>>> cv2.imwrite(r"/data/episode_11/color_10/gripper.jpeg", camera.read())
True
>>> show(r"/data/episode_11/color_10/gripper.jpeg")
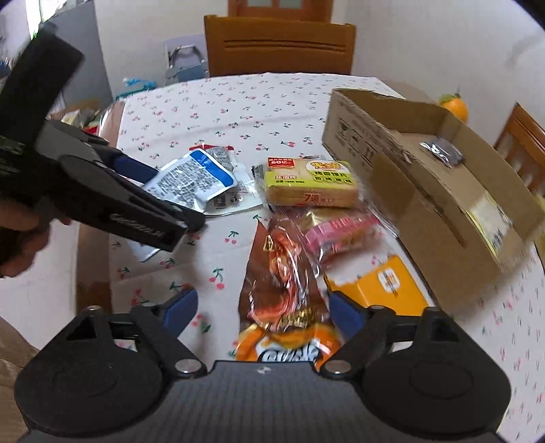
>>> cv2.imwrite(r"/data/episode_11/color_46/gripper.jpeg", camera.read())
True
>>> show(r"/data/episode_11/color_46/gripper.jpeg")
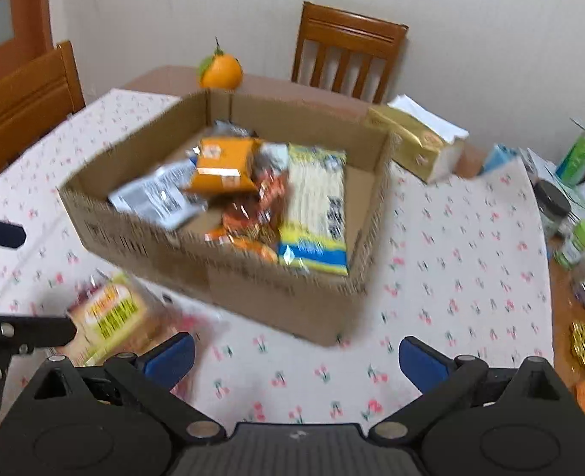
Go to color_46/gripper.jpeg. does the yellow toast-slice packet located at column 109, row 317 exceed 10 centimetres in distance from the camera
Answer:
yes
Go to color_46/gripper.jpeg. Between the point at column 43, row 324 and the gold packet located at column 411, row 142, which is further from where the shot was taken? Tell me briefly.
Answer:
Probably the gold packet located at column 411, row 142.
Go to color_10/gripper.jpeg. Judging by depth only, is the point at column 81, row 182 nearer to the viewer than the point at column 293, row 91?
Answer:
yes
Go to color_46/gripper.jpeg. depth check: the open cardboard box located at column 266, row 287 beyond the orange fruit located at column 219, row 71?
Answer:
no
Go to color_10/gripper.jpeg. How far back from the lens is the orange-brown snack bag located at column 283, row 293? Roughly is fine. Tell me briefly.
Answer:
Around 16 centimetres.
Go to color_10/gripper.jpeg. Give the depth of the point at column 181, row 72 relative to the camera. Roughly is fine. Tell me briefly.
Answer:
127 centimetres from the camera.
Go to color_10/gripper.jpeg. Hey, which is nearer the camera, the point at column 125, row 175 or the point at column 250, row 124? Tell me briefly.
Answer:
The point at column 125, row 175, I think.
